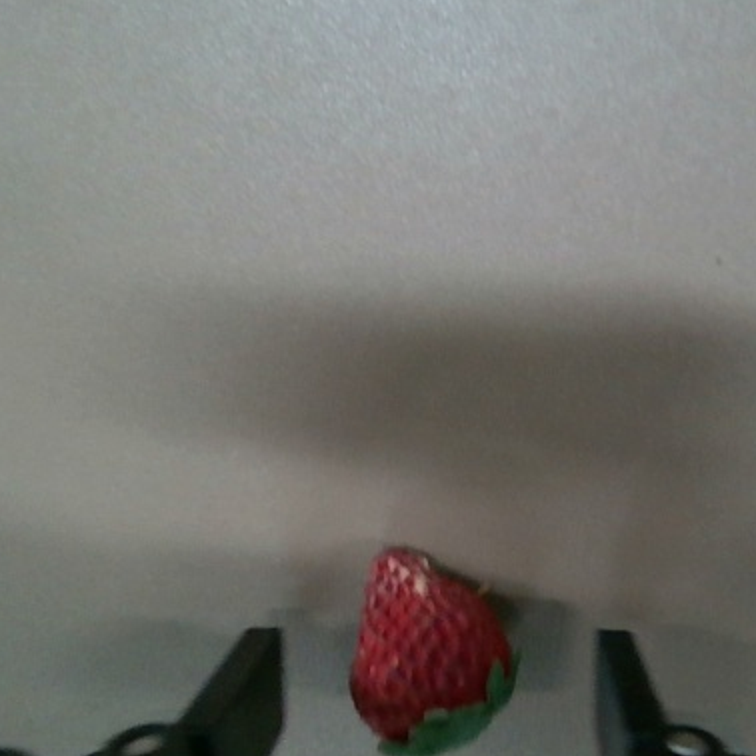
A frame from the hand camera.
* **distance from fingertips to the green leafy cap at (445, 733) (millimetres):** 27
